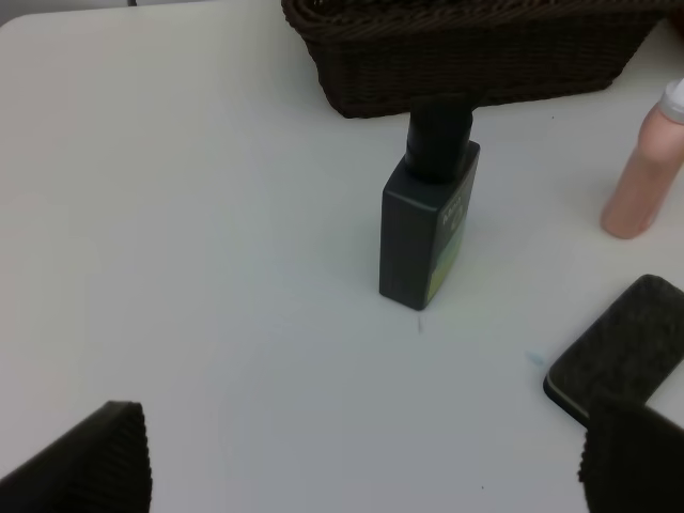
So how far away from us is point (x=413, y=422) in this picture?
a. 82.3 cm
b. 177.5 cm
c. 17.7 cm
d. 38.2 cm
d

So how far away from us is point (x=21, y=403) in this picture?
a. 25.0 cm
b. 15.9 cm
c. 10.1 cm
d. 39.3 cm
d

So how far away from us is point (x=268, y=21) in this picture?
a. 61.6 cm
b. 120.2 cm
a

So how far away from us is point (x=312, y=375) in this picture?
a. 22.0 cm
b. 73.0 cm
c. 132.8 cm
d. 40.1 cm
d

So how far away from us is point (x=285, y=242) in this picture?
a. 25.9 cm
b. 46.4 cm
b

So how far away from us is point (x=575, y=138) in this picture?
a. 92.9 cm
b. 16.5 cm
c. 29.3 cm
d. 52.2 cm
d

